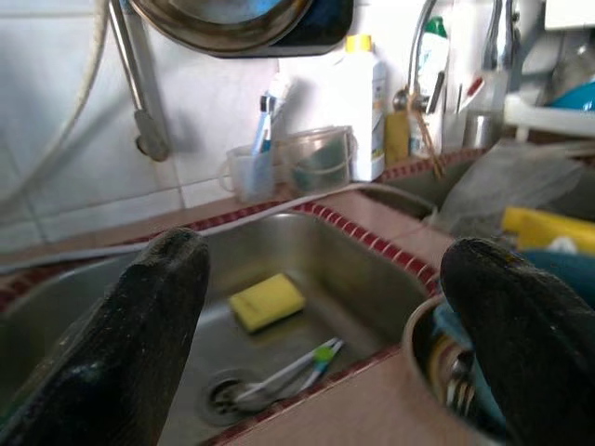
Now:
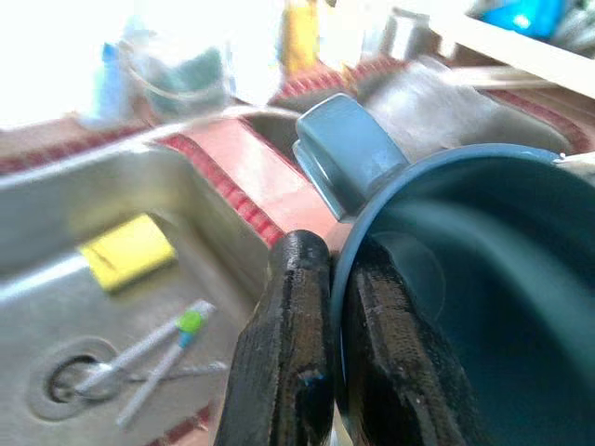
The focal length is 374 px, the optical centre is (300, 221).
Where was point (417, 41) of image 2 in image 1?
[493, 132]
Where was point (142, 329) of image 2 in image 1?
[281, 361]
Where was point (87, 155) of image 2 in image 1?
[247, 218]
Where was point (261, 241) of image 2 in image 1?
[390, 263]
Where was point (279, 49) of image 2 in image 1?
[382, 141]
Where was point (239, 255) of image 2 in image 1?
[366, 290]
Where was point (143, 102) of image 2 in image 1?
[285, 185]
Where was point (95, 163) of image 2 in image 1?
[252, 224]
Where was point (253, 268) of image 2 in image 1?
[380, 298]
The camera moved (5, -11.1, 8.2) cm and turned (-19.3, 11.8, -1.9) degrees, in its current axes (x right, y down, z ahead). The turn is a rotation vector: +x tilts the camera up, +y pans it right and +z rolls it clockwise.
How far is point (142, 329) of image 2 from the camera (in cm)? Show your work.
Match in image 1: (281, 361)
Lens distortion: small
Corrected for the turn = (281, 361) rotated by (19.3, -11.8, 1.9) degrees = (202, 229)
Disparity in y = 229 - 329 = -100 px
Pixels from centre = 229 - 221 = 8 px
Depth = (focal length * move down - pixels from centre * move ahead) / disparity = (374 * (-11.1) - 8 * 8.2) / (-100) = (-4151.4 - 65.6) / (-100) = -4217 / (-100) = 42.2 cm
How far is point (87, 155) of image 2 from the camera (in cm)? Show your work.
Match in image 1: (247, 218)
Lens distortion: small
Corrected for the turn = (247, 218) rotated by (19.3, -11.8, 1.9) degrees = (160, 79)
Disparity in y = 79 - 155 = -76 px
Pixels from centre = 79 - 221 = -142 px
Depth = (focal length * move down - pixels from centre * move ahead) / disparity = (374 * (-11.1) - (-142) * 8.2) / (-76) = (-4151.4 - (-1164.4)) / (-76) = -2987 / (-76) = 39.3 cm
